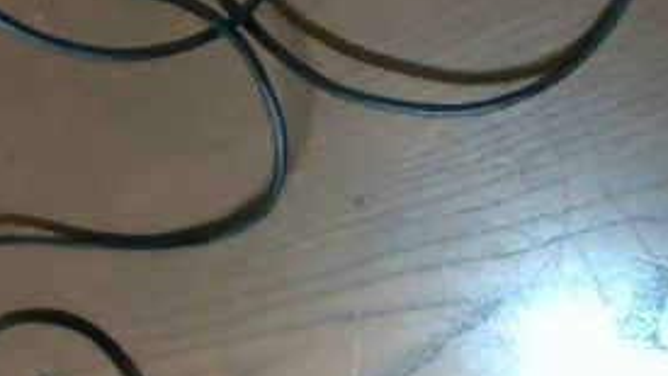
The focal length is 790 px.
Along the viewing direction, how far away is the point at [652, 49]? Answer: 24.3 centimeters
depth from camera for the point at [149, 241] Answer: 33.7 centimeters
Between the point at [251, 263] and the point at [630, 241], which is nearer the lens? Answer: the point at [630, 241]
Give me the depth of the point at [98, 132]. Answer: 33.1 centimeters
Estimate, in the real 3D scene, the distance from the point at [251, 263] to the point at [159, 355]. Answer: 6.7 centimeters
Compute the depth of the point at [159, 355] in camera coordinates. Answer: 35.3 centimeters
